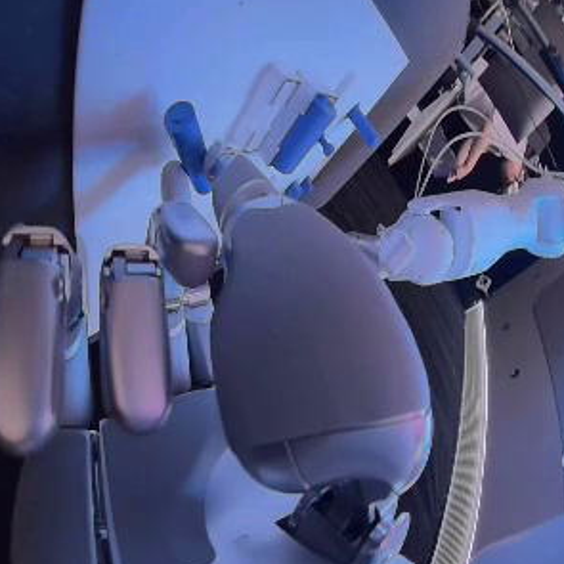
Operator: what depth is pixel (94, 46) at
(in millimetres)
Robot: 58 mm
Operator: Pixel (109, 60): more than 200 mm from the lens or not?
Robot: no
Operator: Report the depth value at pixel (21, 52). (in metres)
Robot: 0.039 m
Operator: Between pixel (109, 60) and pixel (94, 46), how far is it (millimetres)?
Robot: 9 mm
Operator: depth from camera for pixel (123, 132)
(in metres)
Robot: 0.099 m
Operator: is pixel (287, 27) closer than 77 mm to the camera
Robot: no
